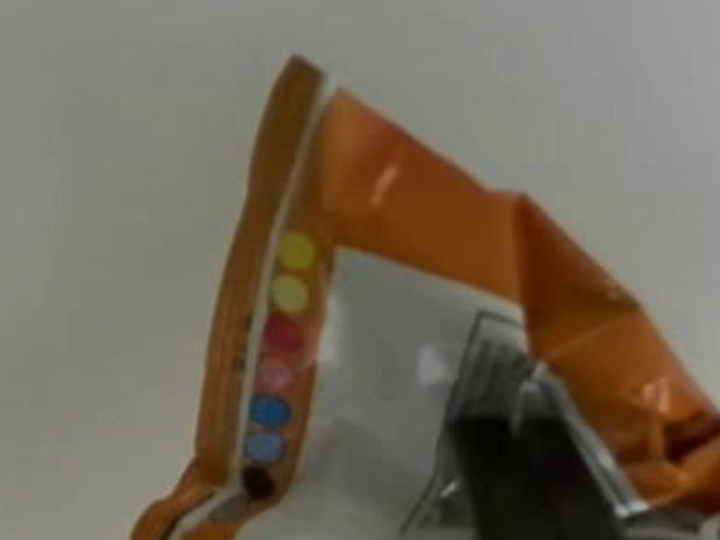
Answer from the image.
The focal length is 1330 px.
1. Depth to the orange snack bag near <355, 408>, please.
16.9 cm
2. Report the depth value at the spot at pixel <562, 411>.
16.1 cm
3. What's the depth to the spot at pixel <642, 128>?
23.2 cm
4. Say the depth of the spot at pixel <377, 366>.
16.7 cm
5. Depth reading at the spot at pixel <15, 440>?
24.8 cm
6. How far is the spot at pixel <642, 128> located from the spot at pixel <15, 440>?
12.7 cm
